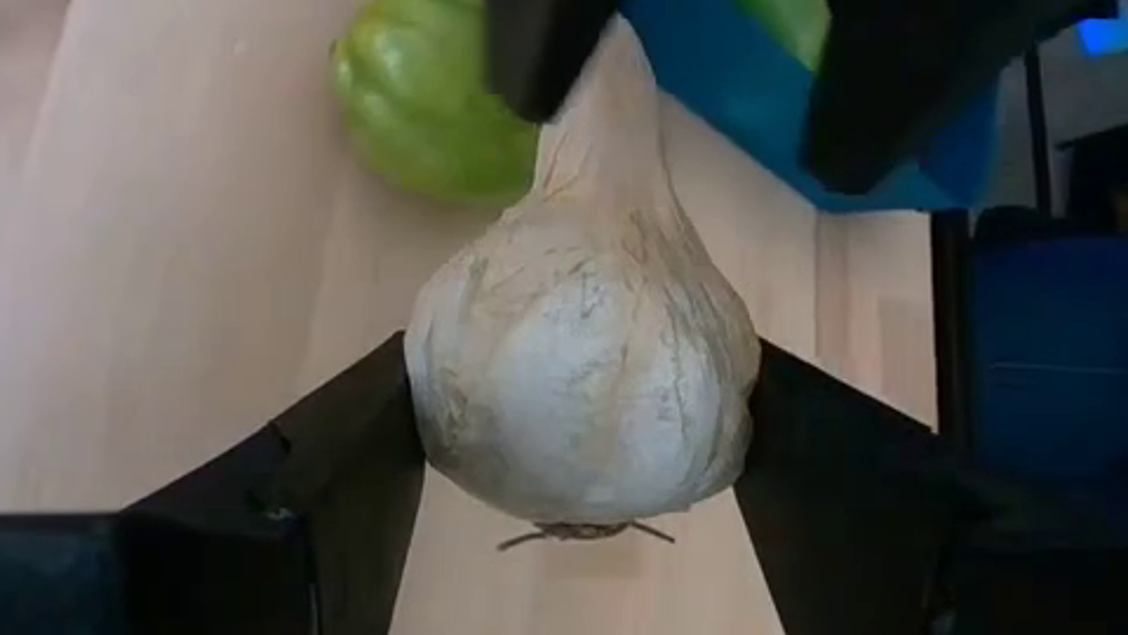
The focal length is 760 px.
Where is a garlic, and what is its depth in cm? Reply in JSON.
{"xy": [581, 335], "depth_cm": 7.7}
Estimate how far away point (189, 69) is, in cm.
24.6
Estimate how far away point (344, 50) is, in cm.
23.6
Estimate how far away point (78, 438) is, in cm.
21.3
